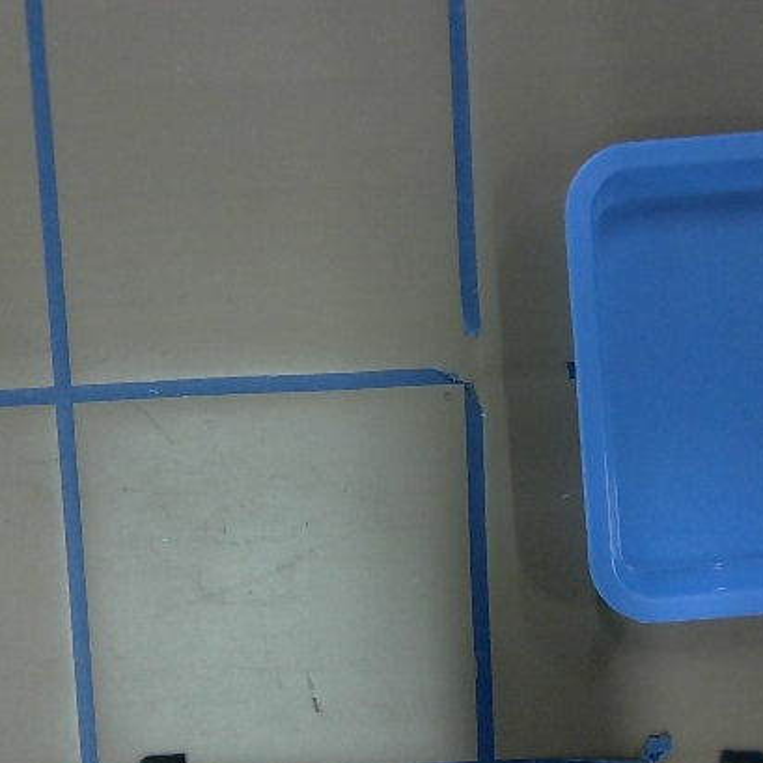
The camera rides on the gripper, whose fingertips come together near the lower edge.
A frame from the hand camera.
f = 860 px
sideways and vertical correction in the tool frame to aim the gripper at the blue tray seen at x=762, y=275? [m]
0.201 meters to the right, then 0.122 meters up
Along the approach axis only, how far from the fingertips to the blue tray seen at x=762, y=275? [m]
0.351 meters
